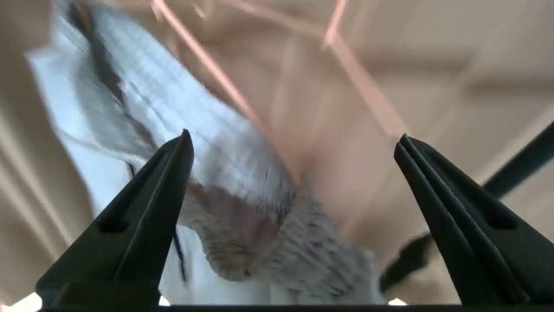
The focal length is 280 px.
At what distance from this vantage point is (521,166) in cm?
16.6

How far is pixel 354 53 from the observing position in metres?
0.355

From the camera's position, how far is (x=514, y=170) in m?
0.170
